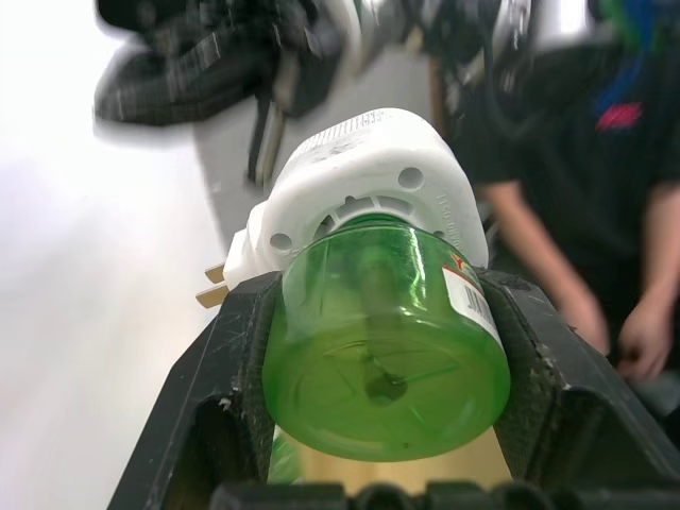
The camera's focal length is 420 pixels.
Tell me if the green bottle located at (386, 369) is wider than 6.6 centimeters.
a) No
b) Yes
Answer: a
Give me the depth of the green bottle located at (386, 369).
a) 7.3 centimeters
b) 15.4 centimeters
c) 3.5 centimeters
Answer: a
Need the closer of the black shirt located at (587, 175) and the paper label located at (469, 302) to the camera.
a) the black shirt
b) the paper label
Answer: b
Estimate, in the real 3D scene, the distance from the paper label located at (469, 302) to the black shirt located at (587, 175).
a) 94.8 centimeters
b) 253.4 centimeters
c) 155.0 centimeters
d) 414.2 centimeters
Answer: a
